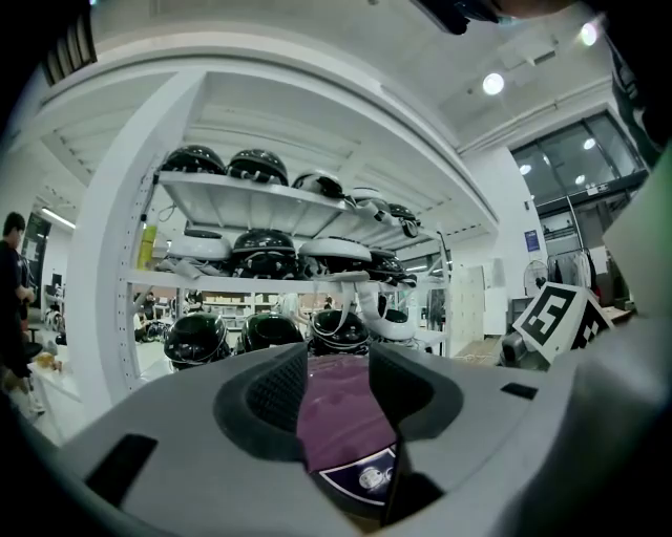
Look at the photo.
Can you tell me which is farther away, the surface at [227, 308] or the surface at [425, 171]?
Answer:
the surface at [227, 308]
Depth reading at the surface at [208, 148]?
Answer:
roughly 0.53 meters
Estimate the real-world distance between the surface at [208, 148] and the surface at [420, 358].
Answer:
roughly 1.02 meters
